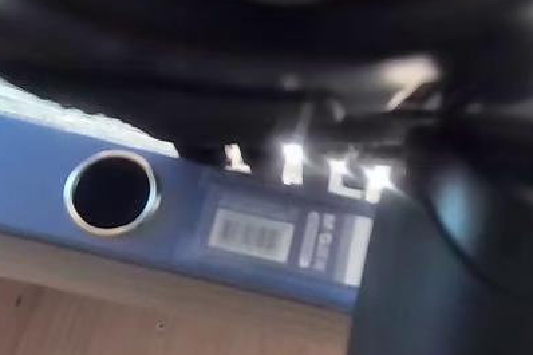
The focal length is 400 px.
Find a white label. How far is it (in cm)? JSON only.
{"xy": [264, 239], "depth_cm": 16.3}
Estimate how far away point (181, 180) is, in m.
0.13
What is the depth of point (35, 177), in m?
0.13
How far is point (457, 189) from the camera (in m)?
0.05
